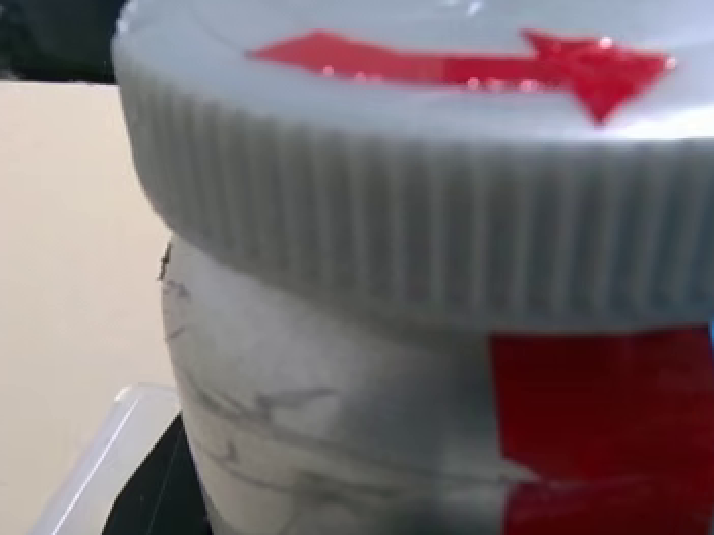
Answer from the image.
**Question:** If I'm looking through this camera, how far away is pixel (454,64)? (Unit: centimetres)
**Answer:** 5.3 centimetres.

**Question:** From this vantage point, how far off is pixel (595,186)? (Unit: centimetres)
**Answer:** 4.6 centimetres.

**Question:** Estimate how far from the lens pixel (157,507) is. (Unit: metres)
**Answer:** 0.088 metres.

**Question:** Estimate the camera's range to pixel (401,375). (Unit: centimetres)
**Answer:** 5.6 centimetres.

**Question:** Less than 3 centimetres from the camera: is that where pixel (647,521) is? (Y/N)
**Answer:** N.

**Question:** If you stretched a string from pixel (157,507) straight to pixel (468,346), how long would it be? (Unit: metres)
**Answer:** 0.049 metres.

